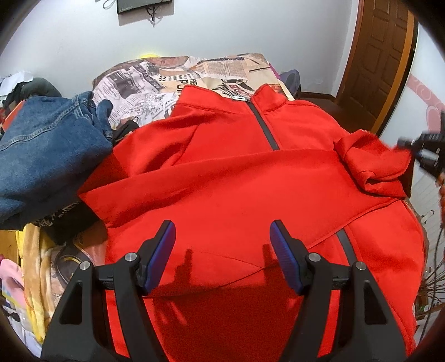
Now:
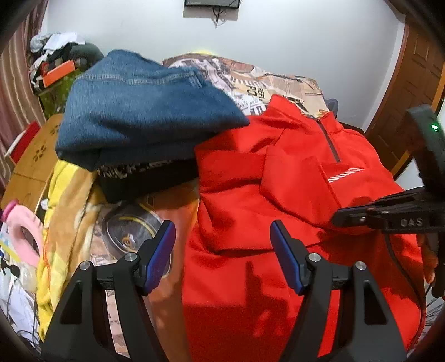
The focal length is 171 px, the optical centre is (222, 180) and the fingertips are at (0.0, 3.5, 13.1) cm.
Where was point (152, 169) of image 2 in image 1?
[67, 212]
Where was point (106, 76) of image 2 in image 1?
[11, 141]
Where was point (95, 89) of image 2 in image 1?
[1, 162]
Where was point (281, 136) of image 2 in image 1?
[193, 136]
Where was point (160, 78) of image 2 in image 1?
[54, 121]
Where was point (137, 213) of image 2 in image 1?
[73, 253]
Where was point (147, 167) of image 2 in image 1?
[63, 212]
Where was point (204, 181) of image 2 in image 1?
[102, 219]
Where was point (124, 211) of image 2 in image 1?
[66, 252]
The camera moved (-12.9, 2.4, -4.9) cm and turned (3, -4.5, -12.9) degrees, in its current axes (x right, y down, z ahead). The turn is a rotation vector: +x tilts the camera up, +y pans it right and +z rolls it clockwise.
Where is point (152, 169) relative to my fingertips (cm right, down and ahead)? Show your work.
In image 1: (67, 212)
Lens distortion: too large to triangulate
Depth ≈ 25.0 cm
Right of the camera ≈ -11.0 cm
Down from the camera ≈ -1.6 cm
From the fingertips = (right, down, depth) − fingertips = (-11.0, -1.6, 25.0) − (0.0, 3.5, 13.1) = (-11.0, -5.1, 11.9) cm
Would the fingertips close on that exact spot? no
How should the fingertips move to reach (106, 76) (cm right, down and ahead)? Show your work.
In image 1: (11, 141)
Lens distortion: too large to triangulate
Depth ≈ 16.4 cm
Right of the camera ≈ -16.2 cm
Down from the camera ≈ -14.4 cm
From the fingertips = (right, down, depth) − fingertips = (-16.2, -14.4, 16.4) − (0.0, 3.5, 13.1) = (-16.2, -17.9, 3.3) cm
Would the fingertips close on that exact spot? no
